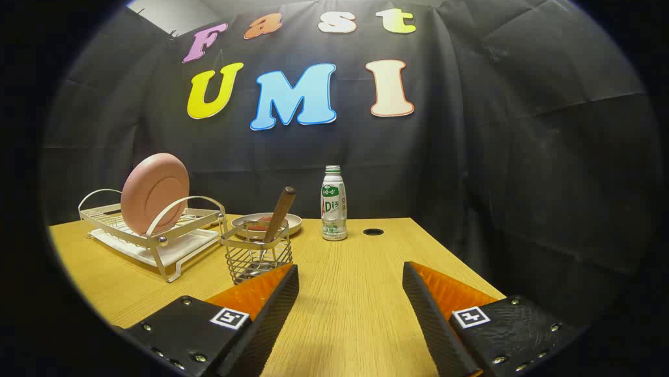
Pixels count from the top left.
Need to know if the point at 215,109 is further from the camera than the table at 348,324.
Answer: Yes.
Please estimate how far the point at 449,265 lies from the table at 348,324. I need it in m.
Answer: About 0.208 m apart.
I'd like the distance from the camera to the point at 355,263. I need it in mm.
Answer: Roughly 348 mm from the viewpoint.
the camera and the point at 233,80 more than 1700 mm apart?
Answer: No.
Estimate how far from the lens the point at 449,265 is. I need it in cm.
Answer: That's 29.1 cm.
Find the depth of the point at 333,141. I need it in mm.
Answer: It's 734 mm away.
